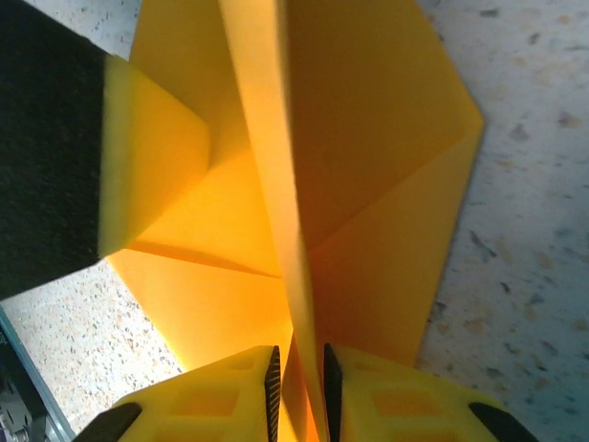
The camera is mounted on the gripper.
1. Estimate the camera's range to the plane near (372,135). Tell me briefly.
I'd say 8 centimeters.
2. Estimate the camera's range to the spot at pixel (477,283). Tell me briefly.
I'd say 8 centimeters.
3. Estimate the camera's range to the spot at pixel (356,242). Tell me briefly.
I'd say 9 centimeters.
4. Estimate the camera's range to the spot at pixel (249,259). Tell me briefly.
I'd say 12 centimeters.
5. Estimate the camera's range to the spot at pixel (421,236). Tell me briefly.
I'd say 8 centimeters.
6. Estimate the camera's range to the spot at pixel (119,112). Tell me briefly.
I'd say 6 centimeters.
